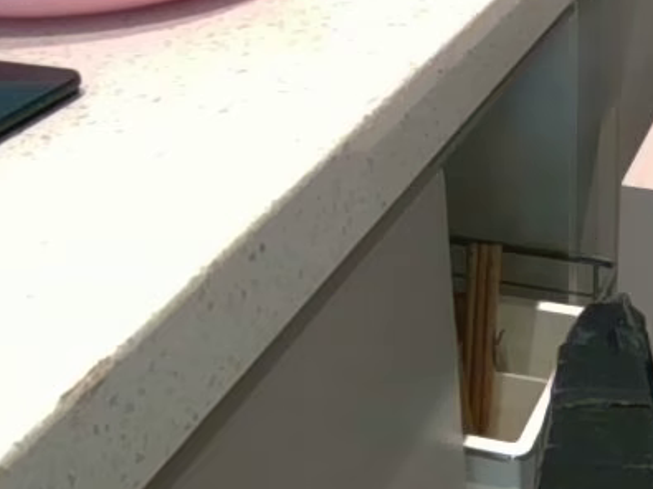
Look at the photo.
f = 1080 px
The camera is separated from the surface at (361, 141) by 14.0 in.
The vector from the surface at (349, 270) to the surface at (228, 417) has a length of 3.7 in.
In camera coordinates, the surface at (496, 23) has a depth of 18.2 in.
